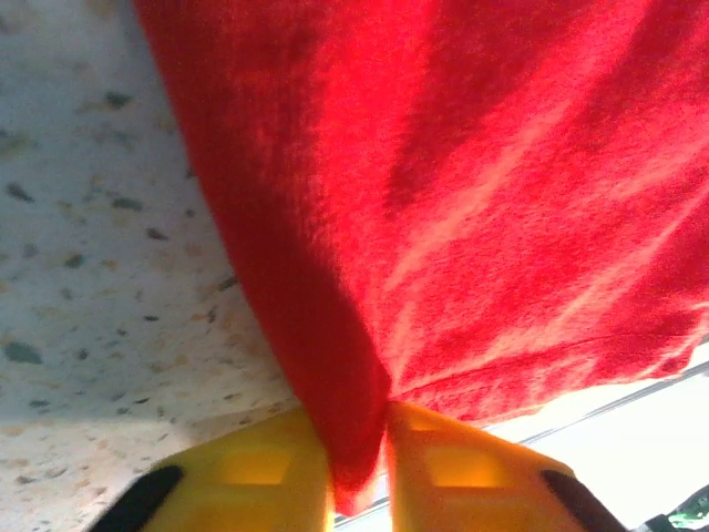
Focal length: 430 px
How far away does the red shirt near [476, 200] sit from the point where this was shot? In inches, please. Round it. about 3 inches
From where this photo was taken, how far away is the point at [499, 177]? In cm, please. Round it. about 7 centimeters
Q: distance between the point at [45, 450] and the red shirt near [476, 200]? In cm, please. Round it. about 8 centimeters
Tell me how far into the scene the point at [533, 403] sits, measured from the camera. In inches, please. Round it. about 5 inches
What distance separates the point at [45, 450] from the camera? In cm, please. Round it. about 7 centimeters
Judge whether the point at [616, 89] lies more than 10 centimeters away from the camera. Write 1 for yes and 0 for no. 0
